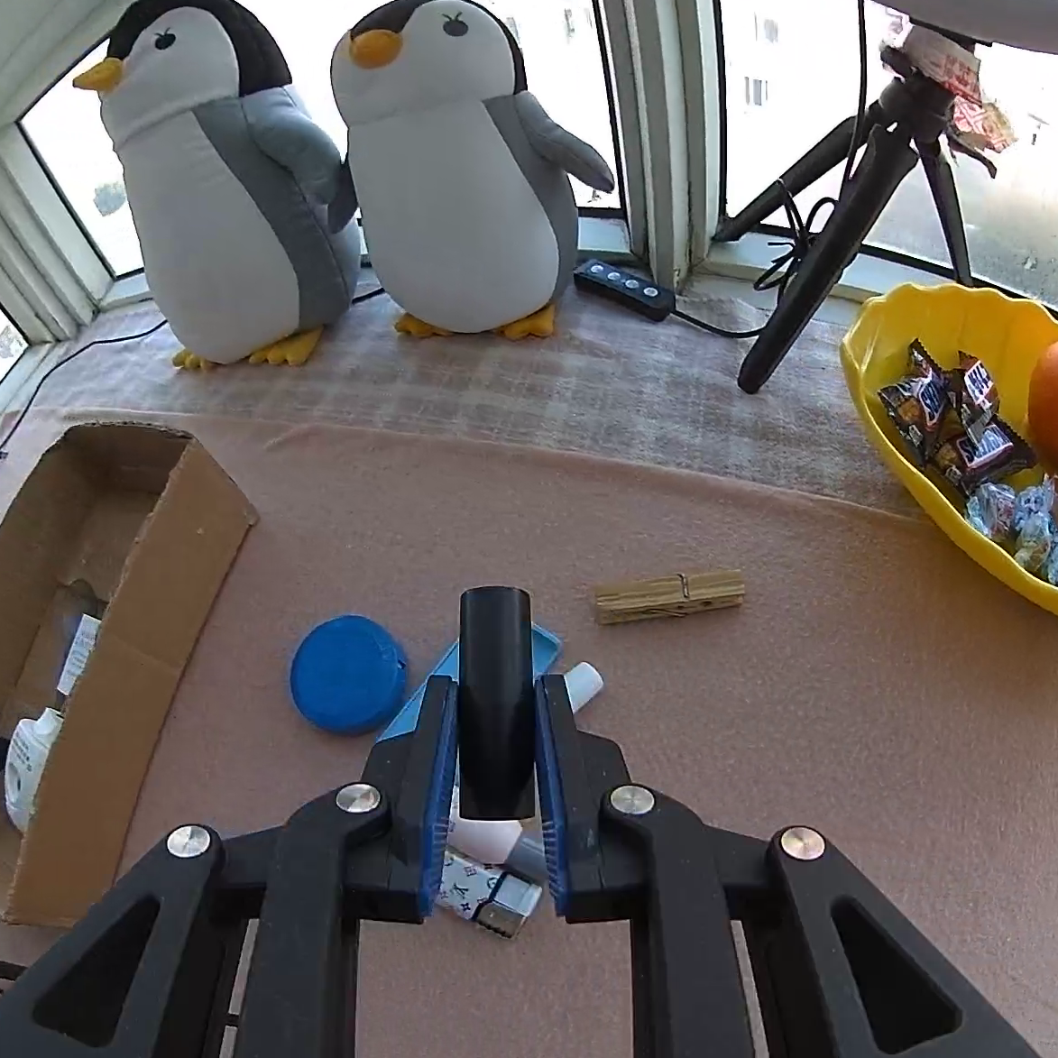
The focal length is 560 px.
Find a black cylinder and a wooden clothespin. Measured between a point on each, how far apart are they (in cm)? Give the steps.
Black cylinder: at (493, 685), depth ≈ 11.6 cm
Wooden clothespin: at (674, 595), depth ≈ 20.5 cm
Offset across the image ≈ 7.0 cm
Depth offset = 20.5 - 11.6 = 8.9 cm
Distance = √(offset across the image² + depth offset²) = √(7.0² + 8.9²) = 11.3 cm
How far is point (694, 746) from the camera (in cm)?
18.5
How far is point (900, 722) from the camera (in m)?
0.167
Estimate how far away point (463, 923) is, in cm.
16.7
